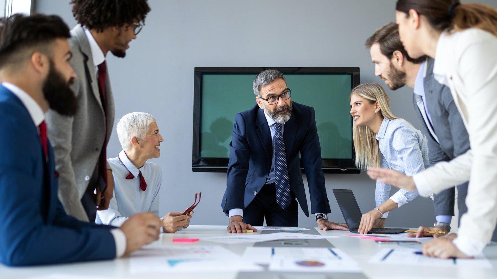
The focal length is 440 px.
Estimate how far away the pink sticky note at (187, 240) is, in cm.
153.8
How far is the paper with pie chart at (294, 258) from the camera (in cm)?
111.9
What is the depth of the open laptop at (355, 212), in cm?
218.0
